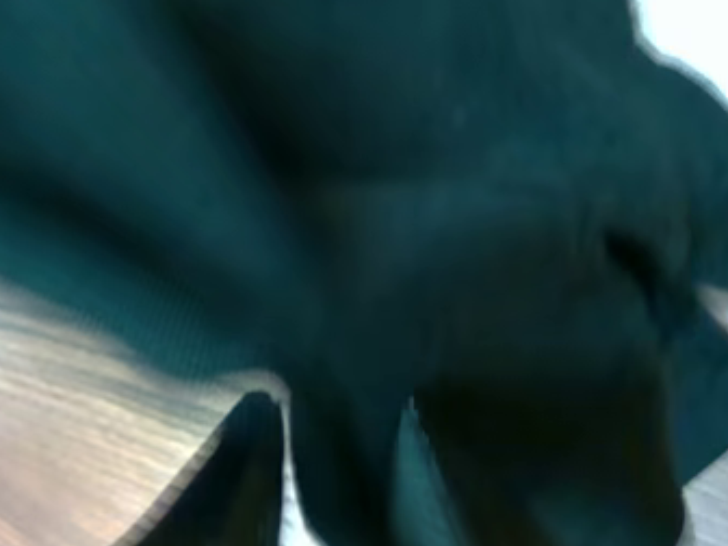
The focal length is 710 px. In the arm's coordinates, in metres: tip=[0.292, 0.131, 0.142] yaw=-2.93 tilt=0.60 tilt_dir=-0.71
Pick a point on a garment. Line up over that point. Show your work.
Garment: pixel (328, 146)
Spot straight below the gripper: (508, 297)
Error right in the image ≈ -0.068 m
Error up in the image ≈ 0.050 m
Image right, in the arm's axes = (cos(yaw), sin(yaw)) = (cos(-2.93), sin(-2.93)) = (-0.978, -0.210)
Image up, in the arm's axes = (-sin(yaw), cos(yaw)) = (0.210, -0.978)
Move = error right * image right + error up * image up = -0.068 * (-0.978, -0.210) + 0.050 * (0.210, -0.978) = (0.077, -0.035) m
Goal = tip + move = (0.292, 0.131) + (0.077, -0.035) = (0.369, 0.096) m
Distance to move = sqrt(0.077^2 + (-0.035)^2) = 0.085 m
Lined up before the move (within 0.02 m)? 0.085 >= 0.02, so no
